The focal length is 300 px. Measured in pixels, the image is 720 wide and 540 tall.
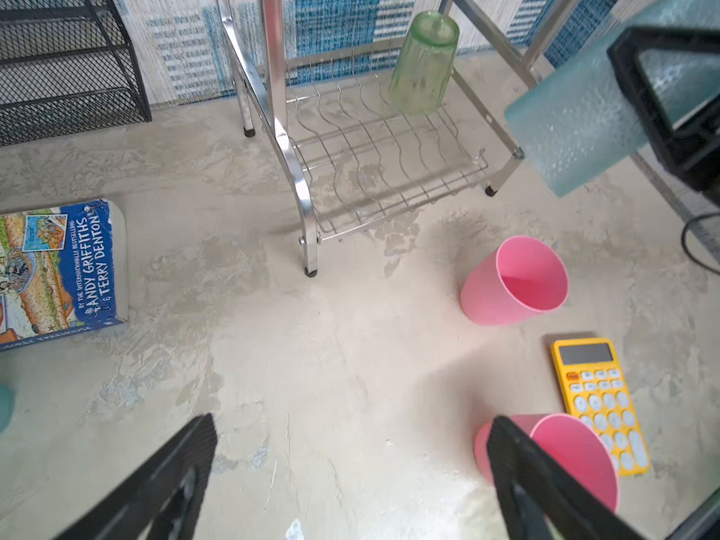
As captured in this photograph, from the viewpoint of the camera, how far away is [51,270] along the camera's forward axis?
30.2 cm

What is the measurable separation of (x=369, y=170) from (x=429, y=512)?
0.402 metres

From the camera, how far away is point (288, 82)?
0.494m

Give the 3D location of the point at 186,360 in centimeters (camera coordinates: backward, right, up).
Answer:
(-32.1, -18.7, -9.1)

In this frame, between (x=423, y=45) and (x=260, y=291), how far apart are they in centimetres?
34.5

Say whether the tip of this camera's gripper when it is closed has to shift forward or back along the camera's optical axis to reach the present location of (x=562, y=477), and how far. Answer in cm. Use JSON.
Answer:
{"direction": "back", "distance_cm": 2.5}

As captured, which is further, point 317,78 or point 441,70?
point 317,78

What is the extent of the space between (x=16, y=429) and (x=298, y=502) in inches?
10.72

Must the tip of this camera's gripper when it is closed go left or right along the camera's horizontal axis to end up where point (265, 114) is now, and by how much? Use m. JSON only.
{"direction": "left", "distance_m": 0.082}

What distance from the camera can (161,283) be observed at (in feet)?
1.128

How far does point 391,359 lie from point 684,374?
406 mm

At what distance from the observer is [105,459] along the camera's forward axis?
279mm

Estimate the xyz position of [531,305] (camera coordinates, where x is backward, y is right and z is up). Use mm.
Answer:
(-352, 195, -38)

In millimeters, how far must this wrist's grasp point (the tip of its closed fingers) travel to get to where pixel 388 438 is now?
266

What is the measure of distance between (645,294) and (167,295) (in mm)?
657

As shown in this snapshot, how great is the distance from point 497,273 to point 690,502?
0.345 meters

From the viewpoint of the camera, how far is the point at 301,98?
48.5 cm

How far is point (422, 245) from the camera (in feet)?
1.394

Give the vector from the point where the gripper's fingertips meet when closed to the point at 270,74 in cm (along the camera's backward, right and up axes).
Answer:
(-11.8, -6.1, 18.2)

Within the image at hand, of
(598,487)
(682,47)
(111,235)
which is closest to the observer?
(682,47)

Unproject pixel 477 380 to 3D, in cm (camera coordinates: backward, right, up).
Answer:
(-37.0, 14.0, -12.4)

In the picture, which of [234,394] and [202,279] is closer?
[234,394]

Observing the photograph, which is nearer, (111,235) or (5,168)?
(111,235)

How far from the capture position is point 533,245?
1.104 feet

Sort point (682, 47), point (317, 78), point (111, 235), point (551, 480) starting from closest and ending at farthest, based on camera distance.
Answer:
point (551, 480) → point (682, 47) → point (111, 235) → point (317, 78)

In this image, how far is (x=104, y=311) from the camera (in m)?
0.300

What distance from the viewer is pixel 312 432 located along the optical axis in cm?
31.9
